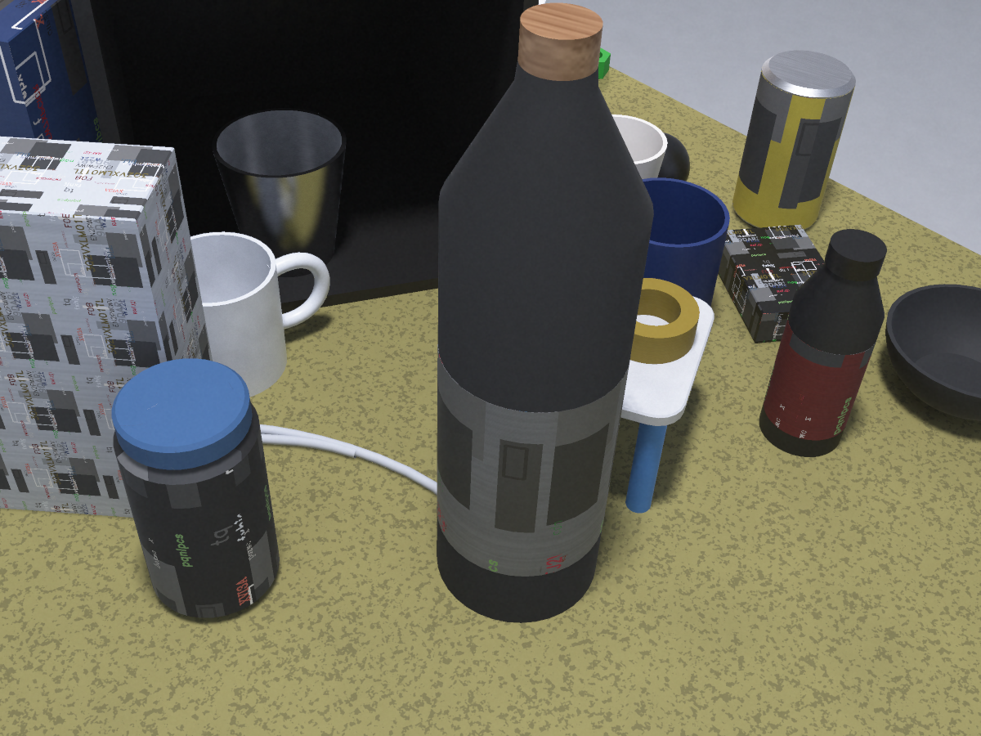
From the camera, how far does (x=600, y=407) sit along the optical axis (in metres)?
0.485

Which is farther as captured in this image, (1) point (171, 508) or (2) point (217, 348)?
(2) point (217, 348)

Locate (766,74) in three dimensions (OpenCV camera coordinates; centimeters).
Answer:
(19.5, -20.7, 78.1)

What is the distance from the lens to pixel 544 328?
0.440m

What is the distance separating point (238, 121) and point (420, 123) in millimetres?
215

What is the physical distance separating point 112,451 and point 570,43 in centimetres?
33.7

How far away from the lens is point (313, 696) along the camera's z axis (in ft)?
1.777

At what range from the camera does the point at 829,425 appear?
0.655 metres

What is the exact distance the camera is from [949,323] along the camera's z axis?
743 mm

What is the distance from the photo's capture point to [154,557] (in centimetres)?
54.1

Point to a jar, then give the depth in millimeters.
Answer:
(197, 486), 499 millimeters

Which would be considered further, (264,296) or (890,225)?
(890,225)

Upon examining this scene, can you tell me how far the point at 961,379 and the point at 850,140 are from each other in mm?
1744

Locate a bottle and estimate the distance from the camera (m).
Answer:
(826, 347), 0.615 m

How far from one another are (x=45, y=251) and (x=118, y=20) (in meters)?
0.461

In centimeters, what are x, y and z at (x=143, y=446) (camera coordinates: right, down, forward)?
(-15.3, 3.5, 48.7)

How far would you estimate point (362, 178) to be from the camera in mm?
863

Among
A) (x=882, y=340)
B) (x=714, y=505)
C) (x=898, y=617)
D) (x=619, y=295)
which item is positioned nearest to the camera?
(x=619, y=295)

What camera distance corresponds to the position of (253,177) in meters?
0.699
